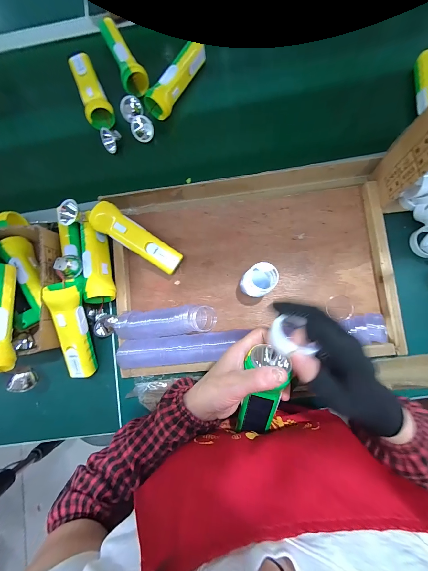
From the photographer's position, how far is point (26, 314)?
1.327 ft

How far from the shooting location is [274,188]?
41.8 cm

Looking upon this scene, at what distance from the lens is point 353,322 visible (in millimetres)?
369

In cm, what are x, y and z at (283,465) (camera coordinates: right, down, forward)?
(6.2, 16.1, 20.8)

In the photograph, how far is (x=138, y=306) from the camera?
16.66 inches

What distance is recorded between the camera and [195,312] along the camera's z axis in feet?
1.30

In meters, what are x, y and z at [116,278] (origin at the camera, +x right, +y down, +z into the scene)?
(-0.177, -0.012, 0.420)

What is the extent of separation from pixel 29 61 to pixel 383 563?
1.76 metres

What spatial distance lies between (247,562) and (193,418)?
12.7cm

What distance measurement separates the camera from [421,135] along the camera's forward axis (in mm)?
310

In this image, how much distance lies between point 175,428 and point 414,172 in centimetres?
46.0

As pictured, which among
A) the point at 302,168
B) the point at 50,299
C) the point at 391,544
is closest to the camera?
the point at 391,544

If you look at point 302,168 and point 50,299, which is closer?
point 50,299

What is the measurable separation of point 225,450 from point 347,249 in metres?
0.37

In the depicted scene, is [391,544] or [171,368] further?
[171,368]

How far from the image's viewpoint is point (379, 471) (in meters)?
0.23

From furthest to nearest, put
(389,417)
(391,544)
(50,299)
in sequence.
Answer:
(50,299)
(389,417)
(391,544)

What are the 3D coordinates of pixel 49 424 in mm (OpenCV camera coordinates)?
(-344, 289, 484)

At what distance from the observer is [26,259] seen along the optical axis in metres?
0.41

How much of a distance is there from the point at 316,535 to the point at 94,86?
72.2 centimetres

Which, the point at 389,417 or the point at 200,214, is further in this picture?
the point at 200,214

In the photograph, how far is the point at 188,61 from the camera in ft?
1.52

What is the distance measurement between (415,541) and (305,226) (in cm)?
39.5
